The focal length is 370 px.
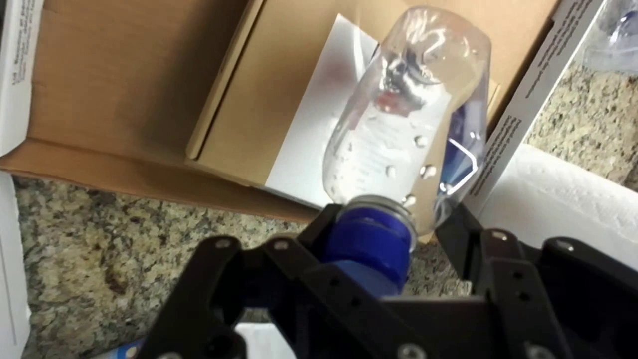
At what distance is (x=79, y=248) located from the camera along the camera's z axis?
28.4 centimetres

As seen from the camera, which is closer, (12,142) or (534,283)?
(534,283)

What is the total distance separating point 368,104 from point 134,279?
266mm

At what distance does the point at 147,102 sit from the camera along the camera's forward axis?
255mm

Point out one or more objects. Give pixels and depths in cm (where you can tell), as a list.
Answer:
- blue-capped clear plastic water bottle [401,139]
- shallow brown-lined cardboard box [100,80]: 23.8 cm

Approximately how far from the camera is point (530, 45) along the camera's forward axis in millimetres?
352

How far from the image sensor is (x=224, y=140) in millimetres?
239

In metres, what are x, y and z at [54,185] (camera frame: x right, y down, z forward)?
(-0.188, 0.004, 0.257)

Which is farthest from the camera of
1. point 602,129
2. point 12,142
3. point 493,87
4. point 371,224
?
point 602,129

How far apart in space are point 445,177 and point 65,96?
0.777 ft

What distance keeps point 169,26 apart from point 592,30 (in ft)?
1.350

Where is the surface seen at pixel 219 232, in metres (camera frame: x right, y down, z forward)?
(-0.091, 0.047, 0.328)

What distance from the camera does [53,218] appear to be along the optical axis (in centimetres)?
26.7

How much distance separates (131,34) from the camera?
0.234m

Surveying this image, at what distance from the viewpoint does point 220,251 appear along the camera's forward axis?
112mm

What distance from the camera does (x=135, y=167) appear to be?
0.260 m

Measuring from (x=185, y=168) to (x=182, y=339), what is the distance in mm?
221

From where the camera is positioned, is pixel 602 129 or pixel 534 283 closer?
pixel 534 283
